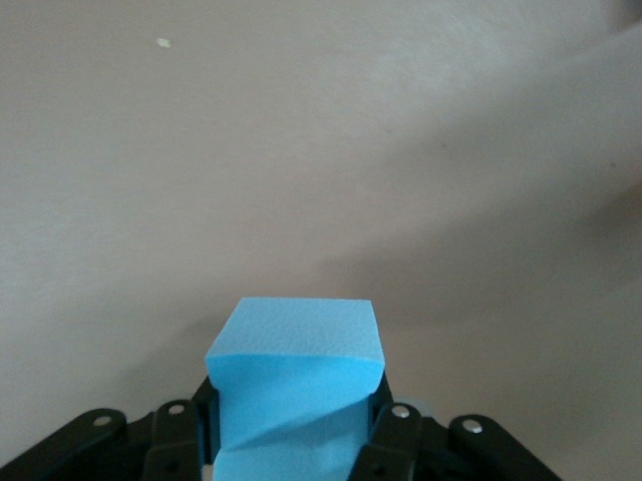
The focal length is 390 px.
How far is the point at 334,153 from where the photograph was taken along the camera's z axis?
0.250m

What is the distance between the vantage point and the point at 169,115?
237 millimetres

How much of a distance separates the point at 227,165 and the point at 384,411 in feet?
0.592

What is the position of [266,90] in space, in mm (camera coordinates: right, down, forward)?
(-36, -96, 241)

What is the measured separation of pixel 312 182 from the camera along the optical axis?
25.1cm

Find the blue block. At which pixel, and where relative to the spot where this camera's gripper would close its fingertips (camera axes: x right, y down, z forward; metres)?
(295, 386), offset (0.001, -0.016, -0.038)

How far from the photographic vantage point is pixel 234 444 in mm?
131

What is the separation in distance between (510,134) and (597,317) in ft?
0.490

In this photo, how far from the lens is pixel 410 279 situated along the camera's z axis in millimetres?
265

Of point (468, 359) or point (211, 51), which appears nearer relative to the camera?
point (211, 51)

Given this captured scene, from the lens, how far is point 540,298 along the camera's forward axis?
27.6 centimetres

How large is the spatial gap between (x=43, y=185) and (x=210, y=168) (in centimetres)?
10.1

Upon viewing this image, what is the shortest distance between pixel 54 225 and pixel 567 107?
13.51 inches

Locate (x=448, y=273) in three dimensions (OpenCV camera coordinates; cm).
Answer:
(8.6, 1.9, 26.8)

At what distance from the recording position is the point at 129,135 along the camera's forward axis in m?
0.237

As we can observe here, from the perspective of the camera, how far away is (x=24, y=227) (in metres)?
0.238

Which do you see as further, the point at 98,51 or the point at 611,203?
the point at 611,203

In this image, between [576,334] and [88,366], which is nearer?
[88,366]
